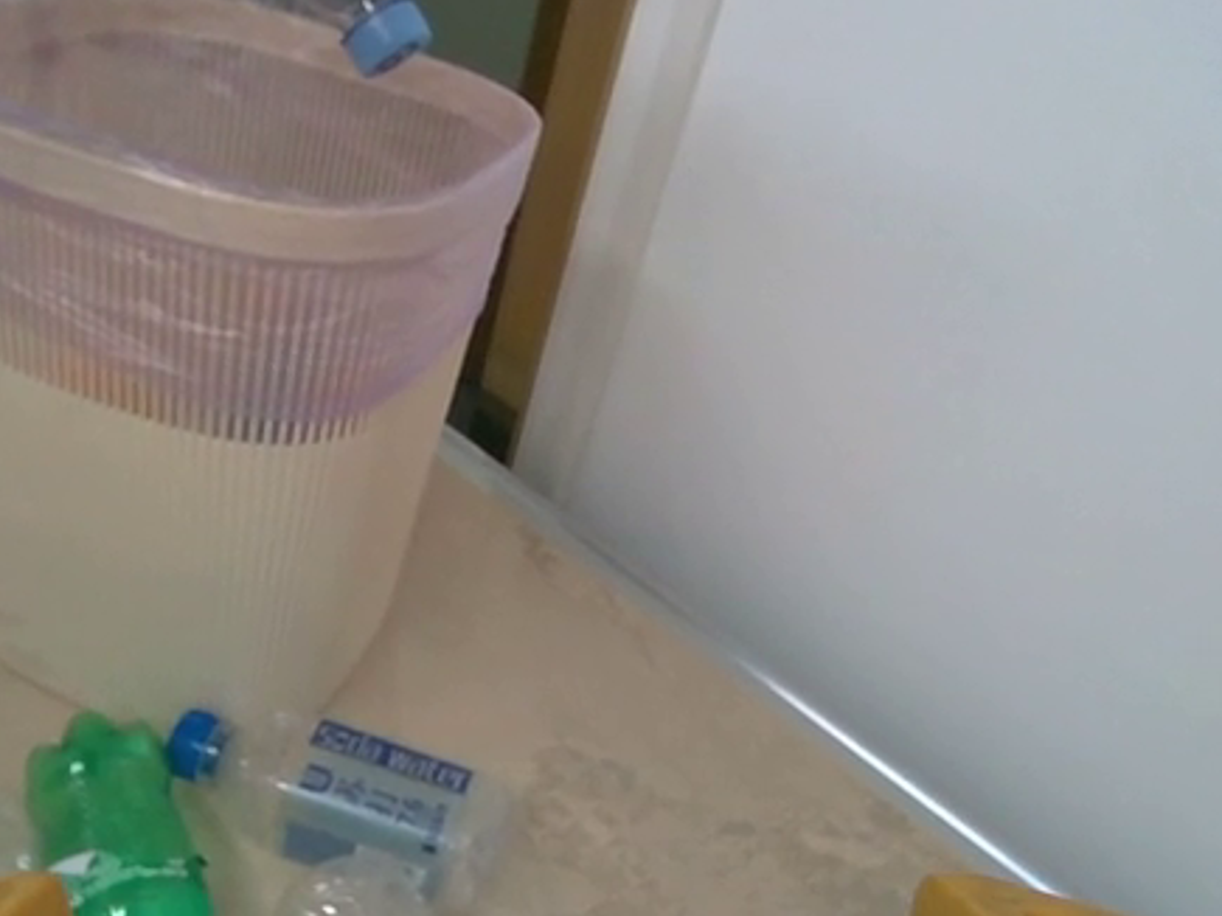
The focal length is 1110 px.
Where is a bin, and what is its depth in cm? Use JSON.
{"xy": [153, 507], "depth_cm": 46.9}
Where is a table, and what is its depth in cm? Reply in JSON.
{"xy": [771, 844], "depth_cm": 59.1}
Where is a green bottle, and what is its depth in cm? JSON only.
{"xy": [119, 878], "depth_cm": 43.0}
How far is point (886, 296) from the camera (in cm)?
65.6
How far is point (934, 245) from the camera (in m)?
0.627
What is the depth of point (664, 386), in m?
0.797
